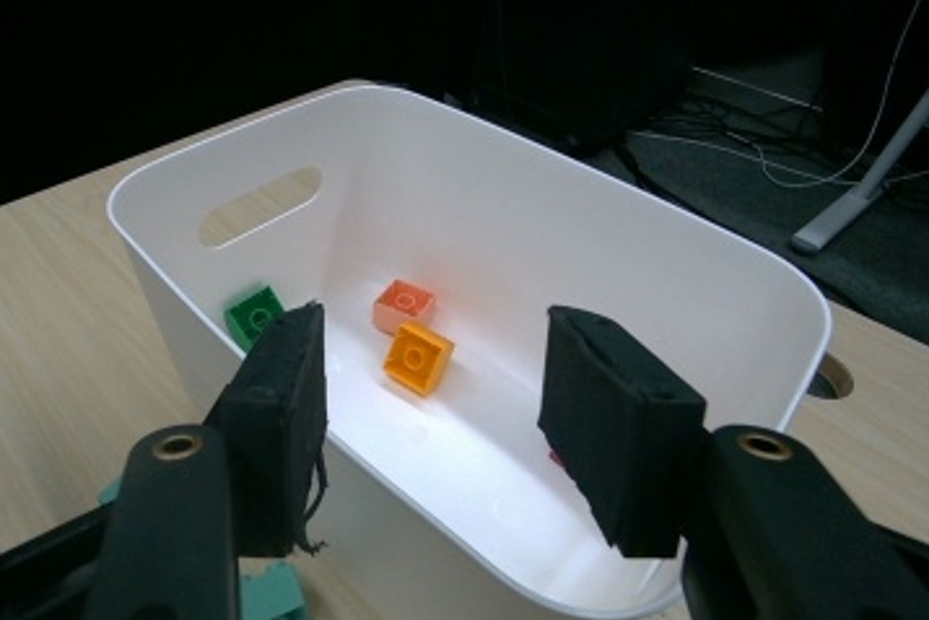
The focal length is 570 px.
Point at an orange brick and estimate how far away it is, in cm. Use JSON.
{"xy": [419, 356], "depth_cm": 34.1}
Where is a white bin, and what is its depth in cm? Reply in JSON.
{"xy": [668, 245], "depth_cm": 25.2}
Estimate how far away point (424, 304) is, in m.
0.368
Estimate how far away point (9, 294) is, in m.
0.402
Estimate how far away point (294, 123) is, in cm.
30.3
